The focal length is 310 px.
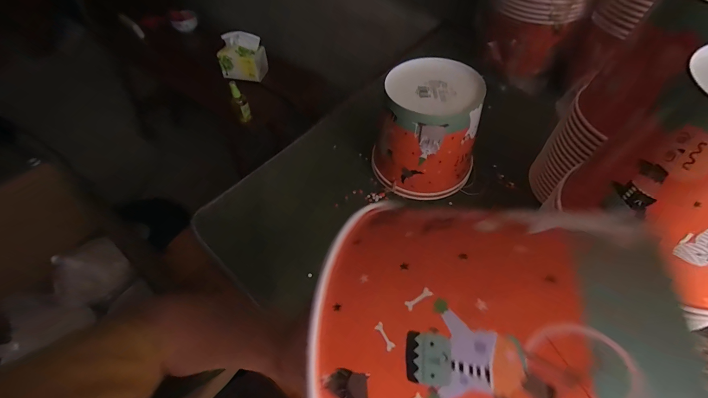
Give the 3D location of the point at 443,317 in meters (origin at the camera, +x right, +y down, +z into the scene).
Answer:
(0.036, 0.048, 0.124)

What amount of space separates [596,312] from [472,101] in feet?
1.099

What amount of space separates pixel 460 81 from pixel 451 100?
36 mm

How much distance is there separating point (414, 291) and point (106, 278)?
82.1 centimetres

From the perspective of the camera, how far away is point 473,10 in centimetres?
61.4

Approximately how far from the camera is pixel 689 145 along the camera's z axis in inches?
7.44

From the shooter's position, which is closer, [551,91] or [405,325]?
[405,325]

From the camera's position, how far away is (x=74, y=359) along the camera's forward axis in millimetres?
209

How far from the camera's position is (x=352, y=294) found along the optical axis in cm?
14.6

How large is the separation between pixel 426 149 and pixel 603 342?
32.6cm

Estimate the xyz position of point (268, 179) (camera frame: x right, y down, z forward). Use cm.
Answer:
(-14.2, -3.3, 51.1)

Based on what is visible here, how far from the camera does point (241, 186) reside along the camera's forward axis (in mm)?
495

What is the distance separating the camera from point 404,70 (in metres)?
0.429

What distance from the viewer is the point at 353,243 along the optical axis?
16.8 centimetres

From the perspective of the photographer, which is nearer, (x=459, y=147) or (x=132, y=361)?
(x=132, y=361)

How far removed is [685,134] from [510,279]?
0.176 m

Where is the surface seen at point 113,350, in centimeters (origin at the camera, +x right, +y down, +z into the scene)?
(-18.4, 11.6, 23.5)

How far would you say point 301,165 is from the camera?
0.539 metres

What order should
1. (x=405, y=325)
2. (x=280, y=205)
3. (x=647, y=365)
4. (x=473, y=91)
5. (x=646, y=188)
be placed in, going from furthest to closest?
(x=280, y=205) > (x=473, y=91) > (x=646, y=188) > (x=405, y=325) > (x=647, y=365)

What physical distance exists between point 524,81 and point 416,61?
31.3cm

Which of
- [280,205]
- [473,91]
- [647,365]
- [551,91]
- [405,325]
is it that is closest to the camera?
[647,365]

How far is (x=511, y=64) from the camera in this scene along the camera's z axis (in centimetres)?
59.8

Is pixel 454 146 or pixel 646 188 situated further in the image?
pixel 454 146
